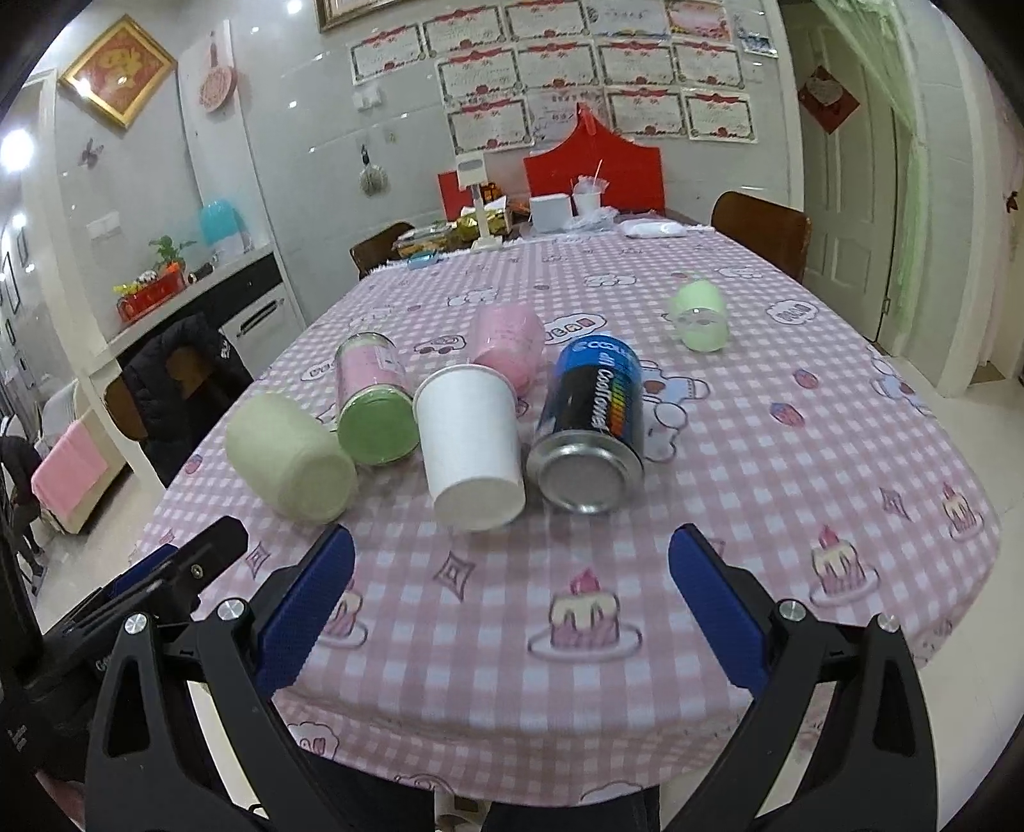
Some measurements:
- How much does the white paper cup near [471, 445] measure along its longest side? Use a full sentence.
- The estimated length of the white paper cup near [471, 445] is 10.7 centimeters.
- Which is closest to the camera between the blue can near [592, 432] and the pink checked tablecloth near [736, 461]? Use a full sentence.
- Of the blue can near [592, 432] and the pink checked tablecloth near [736, 461], the camera is closer to the blue can.
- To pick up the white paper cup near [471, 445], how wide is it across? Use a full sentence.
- Width-wise, the white paper cup near [471, 445] comes in at 5.8 centimeters.
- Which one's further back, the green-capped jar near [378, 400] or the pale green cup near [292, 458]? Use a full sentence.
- Of the two, the green-capped jar near [378, 400] and the pale green cup near [292, 458], the farther is the green-capped jar.
